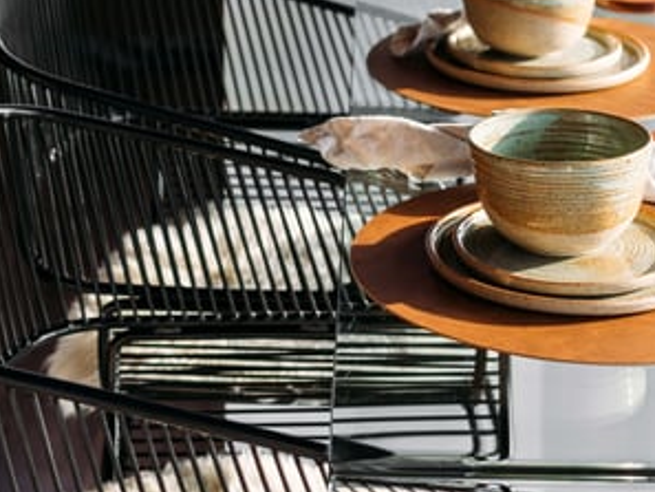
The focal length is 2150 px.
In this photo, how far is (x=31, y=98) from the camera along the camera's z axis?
7.30 feet

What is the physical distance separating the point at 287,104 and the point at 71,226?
655 mm

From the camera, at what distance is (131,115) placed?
2367mm

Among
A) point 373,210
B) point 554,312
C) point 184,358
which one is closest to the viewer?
point 554,312

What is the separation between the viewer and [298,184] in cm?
238

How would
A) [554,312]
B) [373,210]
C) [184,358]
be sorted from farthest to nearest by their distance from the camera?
[184,358], [373,210], [554,312]

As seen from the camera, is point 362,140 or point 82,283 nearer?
point 362,140

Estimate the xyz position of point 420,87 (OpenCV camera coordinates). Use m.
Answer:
(0.09, -0.15, 2.09)

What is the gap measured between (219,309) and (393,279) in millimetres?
606

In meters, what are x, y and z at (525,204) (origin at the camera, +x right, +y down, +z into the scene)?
(0.14, -0.03, 1.53)

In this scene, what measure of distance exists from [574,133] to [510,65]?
45 cm

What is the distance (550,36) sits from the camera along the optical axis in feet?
6.66

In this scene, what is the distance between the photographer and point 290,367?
2153 millimetres

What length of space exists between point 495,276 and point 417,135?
31 cm

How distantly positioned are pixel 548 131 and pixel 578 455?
342 mm

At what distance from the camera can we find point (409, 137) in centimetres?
182

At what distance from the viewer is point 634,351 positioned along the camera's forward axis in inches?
56.8

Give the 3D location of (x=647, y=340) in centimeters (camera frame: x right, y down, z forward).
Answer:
(22, 6, 146)

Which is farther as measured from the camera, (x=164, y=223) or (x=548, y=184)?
(x=164, y=223)

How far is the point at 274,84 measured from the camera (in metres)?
2.62

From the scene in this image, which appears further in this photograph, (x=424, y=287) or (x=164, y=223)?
(x=164, y=223)

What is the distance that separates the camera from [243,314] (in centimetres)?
217

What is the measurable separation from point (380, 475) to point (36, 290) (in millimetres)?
892
